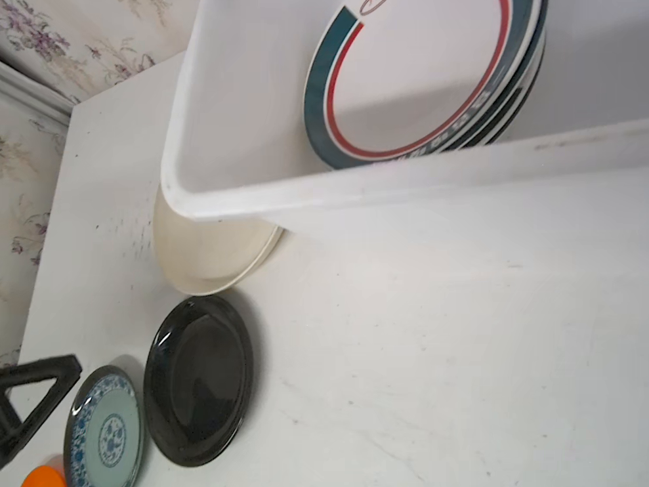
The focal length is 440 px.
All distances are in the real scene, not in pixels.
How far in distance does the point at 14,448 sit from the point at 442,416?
29.6 cm

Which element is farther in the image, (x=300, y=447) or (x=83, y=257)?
(x=83, y=257)

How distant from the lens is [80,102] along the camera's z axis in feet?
2.576

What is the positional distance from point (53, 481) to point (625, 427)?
0.576 meters

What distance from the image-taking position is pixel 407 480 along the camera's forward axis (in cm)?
29.1

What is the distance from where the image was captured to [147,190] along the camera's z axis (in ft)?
1.844

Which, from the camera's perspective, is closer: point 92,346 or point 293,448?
point 293,448

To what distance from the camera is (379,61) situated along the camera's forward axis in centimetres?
35.9

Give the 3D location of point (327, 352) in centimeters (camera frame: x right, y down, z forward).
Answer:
(0.1, 8.4, 35.2)

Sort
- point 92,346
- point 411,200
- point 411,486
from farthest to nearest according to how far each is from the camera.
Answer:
point 92,346, point 411,486, point 411,200

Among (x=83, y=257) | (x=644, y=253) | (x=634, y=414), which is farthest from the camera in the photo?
(x=83, y=257)

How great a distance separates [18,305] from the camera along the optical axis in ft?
2.329

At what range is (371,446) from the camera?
310mm

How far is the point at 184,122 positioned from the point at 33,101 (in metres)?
0.629

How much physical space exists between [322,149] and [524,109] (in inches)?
5.54

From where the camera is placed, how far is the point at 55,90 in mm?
768

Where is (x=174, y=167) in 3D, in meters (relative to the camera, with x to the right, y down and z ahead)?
(-0.097, -0.044, 0.280)

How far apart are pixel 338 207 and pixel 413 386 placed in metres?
0.157

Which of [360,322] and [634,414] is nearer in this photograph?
[634,414]

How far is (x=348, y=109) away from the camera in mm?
361

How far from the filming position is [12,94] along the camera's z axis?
28.59 inches

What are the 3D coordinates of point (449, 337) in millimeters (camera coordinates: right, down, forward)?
(84, 61, 305)

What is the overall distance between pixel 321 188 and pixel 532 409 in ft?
0.592
